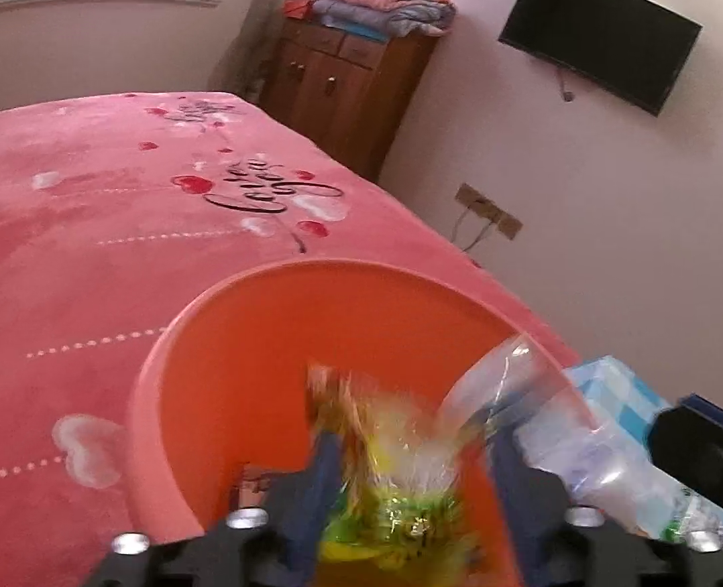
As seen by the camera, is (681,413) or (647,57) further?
(647,57)

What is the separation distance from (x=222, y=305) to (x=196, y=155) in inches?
32.19

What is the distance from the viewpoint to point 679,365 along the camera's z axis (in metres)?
1.19

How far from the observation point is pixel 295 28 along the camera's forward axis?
1.96m

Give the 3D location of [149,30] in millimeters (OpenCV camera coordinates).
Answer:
(-1239, -1500, 1746)

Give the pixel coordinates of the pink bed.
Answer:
(53, 273)

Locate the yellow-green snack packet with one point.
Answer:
(395,488)

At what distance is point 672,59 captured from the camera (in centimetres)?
93.0

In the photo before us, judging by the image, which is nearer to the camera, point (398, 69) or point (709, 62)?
point (709, 62)

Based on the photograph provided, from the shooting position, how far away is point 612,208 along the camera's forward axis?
4.310 ft

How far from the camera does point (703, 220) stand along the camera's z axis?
41.40 inches

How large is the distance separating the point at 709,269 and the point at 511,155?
36.29 inches

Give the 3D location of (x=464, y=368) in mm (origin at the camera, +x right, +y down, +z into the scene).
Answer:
(65, 47, 254)

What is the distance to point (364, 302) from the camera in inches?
10.00

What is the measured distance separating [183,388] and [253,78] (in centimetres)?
261.6

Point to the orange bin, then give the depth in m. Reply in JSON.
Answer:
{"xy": [288, 327], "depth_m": 0.239}

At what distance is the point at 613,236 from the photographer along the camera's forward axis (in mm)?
1330

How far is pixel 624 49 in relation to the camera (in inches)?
41.44

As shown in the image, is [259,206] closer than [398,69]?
Yes

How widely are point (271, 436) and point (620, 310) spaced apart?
1.51m
